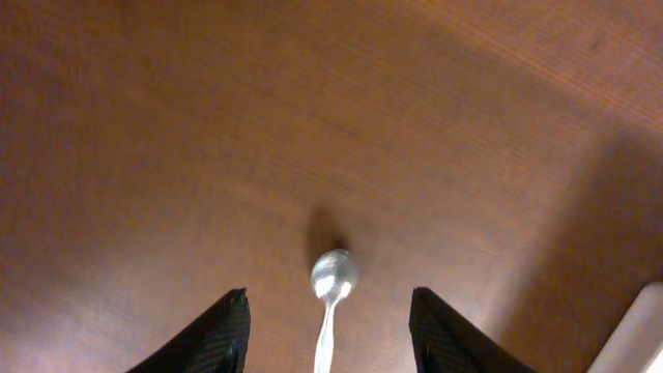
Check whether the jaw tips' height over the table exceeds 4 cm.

Yes.

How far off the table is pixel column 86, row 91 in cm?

Approx. 0.0 cm.

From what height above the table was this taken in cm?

Approx. 19.5 cm.

